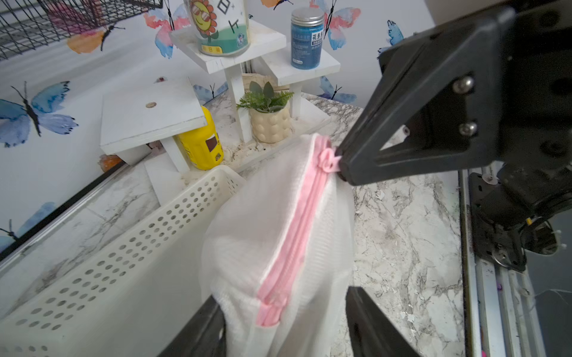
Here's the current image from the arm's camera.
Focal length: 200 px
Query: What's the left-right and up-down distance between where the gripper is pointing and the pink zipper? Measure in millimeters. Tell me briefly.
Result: 4 mm right and 33 mm up, roughly.
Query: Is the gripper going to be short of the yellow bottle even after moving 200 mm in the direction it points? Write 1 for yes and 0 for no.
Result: 1
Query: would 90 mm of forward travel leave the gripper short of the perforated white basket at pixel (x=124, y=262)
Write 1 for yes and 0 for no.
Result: 1
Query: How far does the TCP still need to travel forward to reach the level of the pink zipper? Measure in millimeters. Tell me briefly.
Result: Around 6 mm forward.
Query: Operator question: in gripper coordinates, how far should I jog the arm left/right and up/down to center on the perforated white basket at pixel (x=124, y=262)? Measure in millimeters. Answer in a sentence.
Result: It's 250 mm left and 152 mm down.
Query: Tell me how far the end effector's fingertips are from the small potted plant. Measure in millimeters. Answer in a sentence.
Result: The gap is 406 mm.
